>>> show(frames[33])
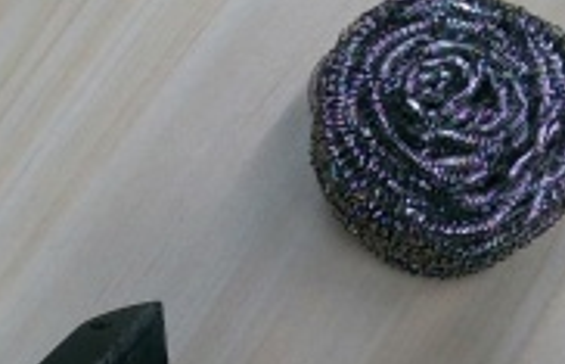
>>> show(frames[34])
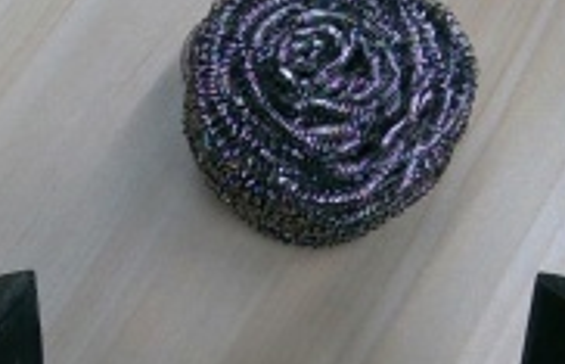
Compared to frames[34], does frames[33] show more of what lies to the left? yes
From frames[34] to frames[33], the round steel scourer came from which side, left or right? left
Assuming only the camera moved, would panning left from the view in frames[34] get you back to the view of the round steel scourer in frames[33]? yes
